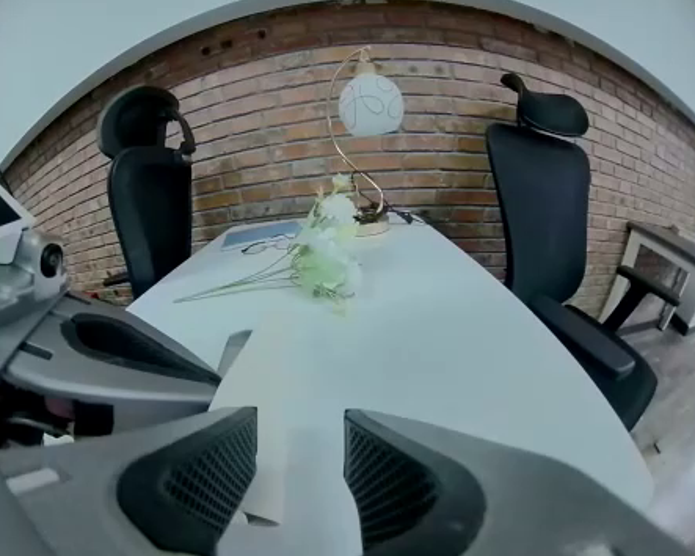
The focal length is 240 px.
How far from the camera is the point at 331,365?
20.2 cm

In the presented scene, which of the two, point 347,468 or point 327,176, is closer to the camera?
point 347,468

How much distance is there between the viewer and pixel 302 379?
0.612ft

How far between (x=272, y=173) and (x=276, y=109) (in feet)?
0.682

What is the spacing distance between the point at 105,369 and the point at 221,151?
84.0 cm

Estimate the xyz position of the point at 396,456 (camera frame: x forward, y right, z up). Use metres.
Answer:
(0.068, 0.018, -0.059)

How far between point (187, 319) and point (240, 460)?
25.0 cm

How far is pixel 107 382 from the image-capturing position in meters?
0.058

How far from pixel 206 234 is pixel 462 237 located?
95.3 cm

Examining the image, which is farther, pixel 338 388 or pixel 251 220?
pixel 251 220

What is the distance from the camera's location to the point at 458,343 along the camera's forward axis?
0.723ft

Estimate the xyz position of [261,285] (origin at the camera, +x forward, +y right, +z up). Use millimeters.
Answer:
(344, -131, -10)

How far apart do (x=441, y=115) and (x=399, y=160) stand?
204 mm

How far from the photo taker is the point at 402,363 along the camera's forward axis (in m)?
0.202

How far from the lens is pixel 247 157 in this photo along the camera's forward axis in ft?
2.286

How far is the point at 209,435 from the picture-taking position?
0.063 meters

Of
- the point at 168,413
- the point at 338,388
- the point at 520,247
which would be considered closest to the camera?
the point at 168,413

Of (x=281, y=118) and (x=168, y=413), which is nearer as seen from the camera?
(x=168, y=413)

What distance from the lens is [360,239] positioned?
51.4 centimetres

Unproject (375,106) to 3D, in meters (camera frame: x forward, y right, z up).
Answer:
(0.394, 0.061, 0.317)

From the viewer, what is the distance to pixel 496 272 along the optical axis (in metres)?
0.903

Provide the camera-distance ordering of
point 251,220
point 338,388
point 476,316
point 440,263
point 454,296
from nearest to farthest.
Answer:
1. point 338,388
2. point 476,316
3. point 454,296
4. point 440,263
5. point 251,220

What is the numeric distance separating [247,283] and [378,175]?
584 millimetres
